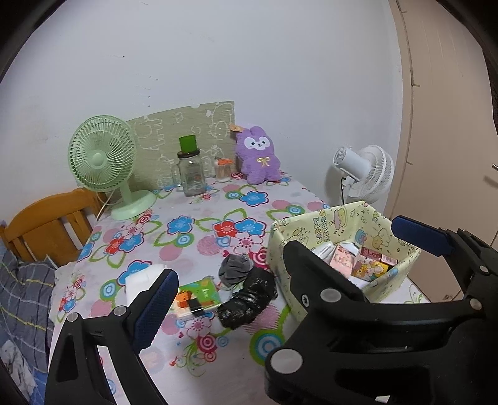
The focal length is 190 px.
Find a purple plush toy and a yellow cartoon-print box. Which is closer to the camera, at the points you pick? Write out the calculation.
Purple plush toy: at (255, 146), depth ≈ 61.4 cm
Yellow cartoon-print box: at (357, 222), depth ≈ 33.0 cm
Comparison: 33.0 < 61.4
Closer: yellow cartoon-print box
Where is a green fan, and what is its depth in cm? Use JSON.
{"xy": [102, 149], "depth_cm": 34.7}
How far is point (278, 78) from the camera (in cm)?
59.2
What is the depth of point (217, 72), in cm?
52.3
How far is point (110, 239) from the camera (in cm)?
41.9
